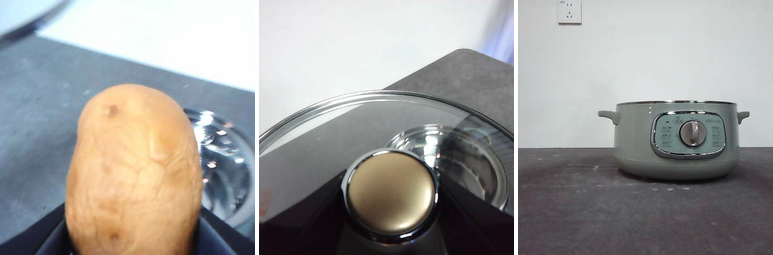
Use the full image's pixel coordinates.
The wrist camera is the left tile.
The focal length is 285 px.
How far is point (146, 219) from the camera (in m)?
0.088
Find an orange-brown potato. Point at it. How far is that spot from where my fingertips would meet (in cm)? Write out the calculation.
Where the fingertips would meet: at (135, 206), depth ≈ 13.4 cm
Orange-brown potato: at (134, 190), depth ≈ 8.7 cm
Ahead = object depth - fingertip depth = 8.7 - 13.4 = -4.7 cm
Right of the fingertips ≈ 0.0 cm
Down from the fingertips ≈ -1.4 cm
Total distance = sqrt(ahead^2 + right^2 + down^2) = sqrt((-4.7)^2 + 0.0^2 + (-1.4)^2) = 4.9 cm
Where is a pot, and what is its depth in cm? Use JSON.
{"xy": [232, 177], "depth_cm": 44.3}
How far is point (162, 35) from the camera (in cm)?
74.5
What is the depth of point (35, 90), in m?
0.724
